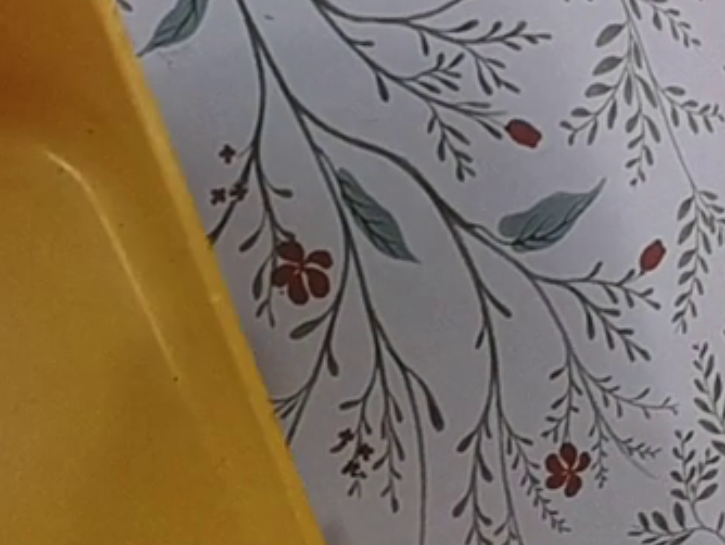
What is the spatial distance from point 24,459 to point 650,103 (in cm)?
19.4

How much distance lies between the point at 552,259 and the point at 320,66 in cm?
7.9

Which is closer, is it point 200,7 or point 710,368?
point 200,7

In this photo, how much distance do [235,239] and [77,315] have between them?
0.044m

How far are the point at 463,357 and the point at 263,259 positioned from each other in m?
0.057

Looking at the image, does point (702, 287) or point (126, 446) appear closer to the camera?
point (126, 446)

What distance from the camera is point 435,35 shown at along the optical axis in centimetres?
18.7

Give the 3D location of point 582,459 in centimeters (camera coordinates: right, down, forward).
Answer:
(6.1, 5.2, 19.5)

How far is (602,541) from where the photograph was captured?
0.196m

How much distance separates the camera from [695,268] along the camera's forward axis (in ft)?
0.649

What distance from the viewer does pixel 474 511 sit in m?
0.191

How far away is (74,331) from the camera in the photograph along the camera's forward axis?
0.173m

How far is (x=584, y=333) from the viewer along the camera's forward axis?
0.194m

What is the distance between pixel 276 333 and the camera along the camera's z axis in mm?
183

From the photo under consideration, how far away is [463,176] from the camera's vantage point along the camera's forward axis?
0.188 meters

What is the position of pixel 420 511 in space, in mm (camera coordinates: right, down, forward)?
(15, 63, 189)

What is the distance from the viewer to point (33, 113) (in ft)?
0.548

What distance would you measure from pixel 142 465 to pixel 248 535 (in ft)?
0.104

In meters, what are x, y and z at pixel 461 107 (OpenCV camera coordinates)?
(0.026, -0.043, 0.188)

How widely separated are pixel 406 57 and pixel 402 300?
2.47 inches
